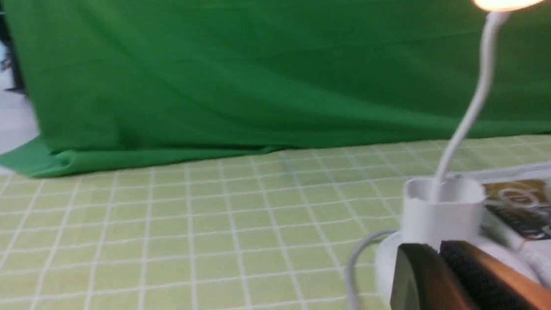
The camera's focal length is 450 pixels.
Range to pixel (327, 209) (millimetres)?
Roughly 538 millimetres.
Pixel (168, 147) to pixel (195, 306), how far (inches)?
Roughly 12.5 inches.
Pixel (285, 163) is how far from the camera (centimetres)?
Roughly 64.3 centimetres.
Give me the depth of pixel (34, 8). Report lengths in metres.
Roughly 0.577 metres.
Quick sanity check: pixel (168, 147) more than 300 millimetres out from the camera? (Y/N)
Y.
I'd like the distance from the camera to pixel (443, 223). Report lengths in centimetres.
Roughly 40.8 centimetres.
